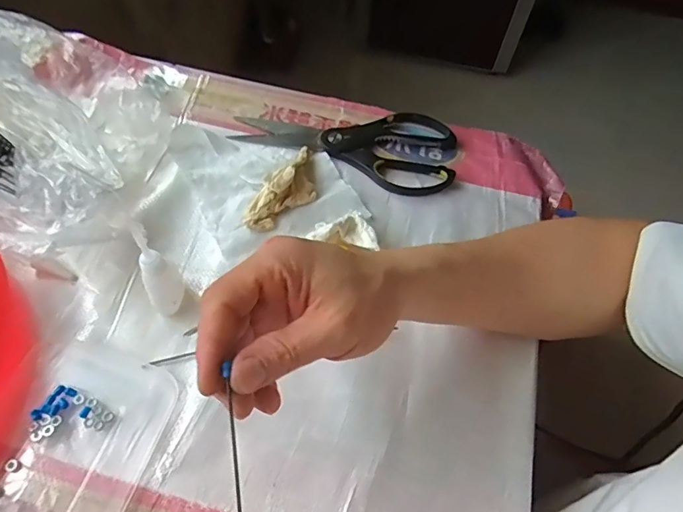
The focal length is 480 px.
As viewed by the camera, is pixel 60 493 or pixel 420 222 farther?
pixel 420 222

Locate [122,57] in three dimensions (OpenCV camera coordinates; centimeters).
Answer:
(-24.5, -22.3, 53.7)

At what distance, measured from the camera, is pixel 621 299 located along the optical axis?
13.77 inches

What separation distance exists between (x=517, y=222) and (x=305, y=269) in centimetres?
27.5

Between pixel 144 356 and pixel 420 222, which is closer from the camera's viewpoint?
pixel 144 356

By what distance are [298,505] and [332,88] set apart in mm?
1972

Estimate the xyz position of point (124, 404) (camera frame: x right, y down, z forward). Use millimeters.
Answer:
(-154, 105, 343)

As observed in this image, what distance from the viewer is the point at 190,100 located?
513 millimetres

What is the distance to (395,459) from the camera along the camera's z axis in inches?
13.17

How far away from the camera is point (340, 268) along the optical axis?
0.258m

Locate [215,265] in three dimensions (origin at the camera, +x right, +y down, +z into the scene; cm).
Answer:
(-10.5, 0.8, 40.5)

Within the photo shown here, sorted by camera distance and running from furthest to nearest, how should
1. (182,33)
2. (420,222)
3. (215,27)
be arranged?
(215,27) → (182,33) → (420,222)

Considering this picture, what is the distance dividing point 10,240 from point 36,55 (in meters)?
0.238

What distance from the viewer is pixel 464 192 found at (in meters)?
0.465

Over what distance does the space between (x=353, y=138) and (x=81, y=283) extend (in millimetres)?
279

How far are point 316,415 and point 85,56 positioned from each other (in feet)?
1.422

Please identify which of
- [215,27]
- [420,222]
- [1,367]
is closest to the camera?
[1,367]

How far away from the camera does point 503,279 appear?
0.318m

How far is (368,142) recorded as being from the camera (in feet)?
1.598

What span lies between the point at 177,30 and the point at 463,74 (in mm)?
1146

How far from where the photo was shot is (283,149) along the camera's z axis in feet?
1.559

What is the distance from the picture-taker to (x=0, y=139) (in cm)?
45.6
